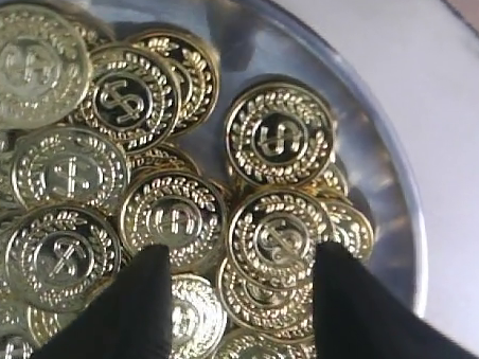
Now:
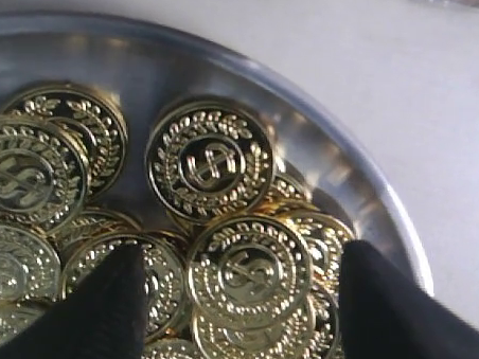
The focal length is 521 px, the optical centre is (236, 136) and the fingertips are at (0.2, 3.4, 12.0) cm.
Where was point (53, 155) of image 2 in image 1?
[157, 89]
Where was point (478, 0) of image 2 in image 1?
out of view
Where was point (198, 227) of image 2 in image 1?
[250, 187]
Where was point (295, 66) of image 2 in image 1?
[368, 78]
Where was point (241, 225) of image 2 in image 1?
[287, 196]
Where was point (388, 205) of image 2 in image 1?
[414, 224]
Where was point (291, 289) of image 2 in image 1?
[311, 263]
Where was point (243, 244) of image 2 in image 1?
[284, 213]
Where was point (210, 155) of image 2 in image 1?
[281, 130]
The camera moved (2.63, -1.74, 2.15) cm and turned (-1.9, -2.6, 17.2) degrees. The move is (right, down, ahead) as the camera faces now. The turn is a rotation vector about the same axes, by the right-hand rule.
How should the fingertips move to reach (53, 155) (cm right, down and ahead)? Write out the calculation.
Same point in image 1: (157, 89)
Lens distortion: small
With the camera's turn undone = (157, 89) rotated by (1.9, 2.6, -17.2) degrees = (168, 94)
Shift in x = 168 - 53 = 115 px
Pixels from centre = 168 - 236 = -68 px
Depth = (focal length * move right - pixels from centre * move ahead) / shift = (521 * 2.63 - (-68) * 2.15) / 115 = (1370.23 - (-146.2)) / 115 = 1516.43 / 115 = 13.2 cm
Right of the camera = (x - centre x) * depth / focal length = (53 - 236) * 13.2 / 521 = -4.6 cm
Down from the camera = (y - centre y) * depth / focal length = (155 - 136) * 13.2 / 521 = 0.5 cm
From the fingertips = (right, down, depth) - fingertips = (-4.6, 0.5, 13.2) - (0.2, 3.4, 12.0) = (-4.8, -2.9, 1.2) cm
Would the fingertips close on that exact spot? no
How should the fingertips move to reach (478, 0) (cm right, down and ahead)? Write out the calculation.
Same point in image 1: out of view, so can't triangulate
Depth by eye: about 14.5 cm
Right of the camera = (x - centre x) * depth / focal length = (478 - 236) * 14.5 / 521 = 6.7 cm
Down from the camera = (y - centre y) * depth / focal length = (0 - 136) * 14.5 / 521 = -3.8 cm
From the fingertips = (right, down, depth) - fingertips = (6.7, -3.8, 14.5) - (0.2, 3.4, 12.0) = (6.5, -7.2, 2.5) cm
Would the fingertips close on that exact spot? no
